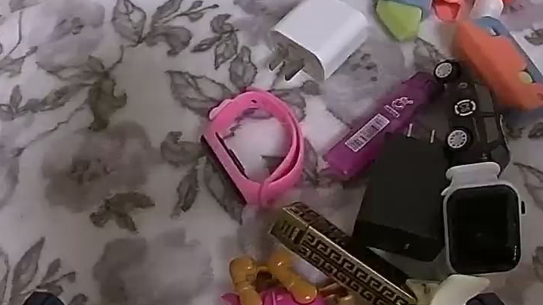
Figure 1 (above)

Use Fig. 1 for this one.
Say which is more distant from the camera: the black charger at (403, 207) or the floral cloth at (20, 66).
the floral cloth
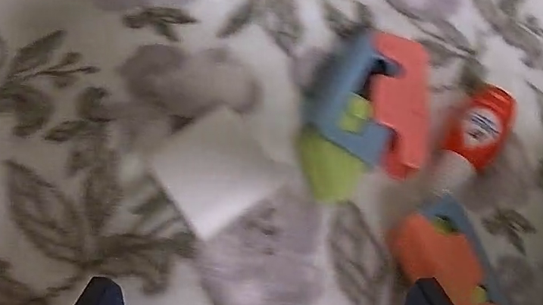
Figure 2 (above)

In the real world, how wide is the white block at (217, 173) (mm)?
42 millimetres
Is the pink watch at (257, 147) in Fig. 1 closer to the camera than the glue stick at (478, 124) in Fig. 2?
no
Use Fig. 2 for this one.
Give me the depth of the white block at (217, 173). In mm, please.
184 millimetres
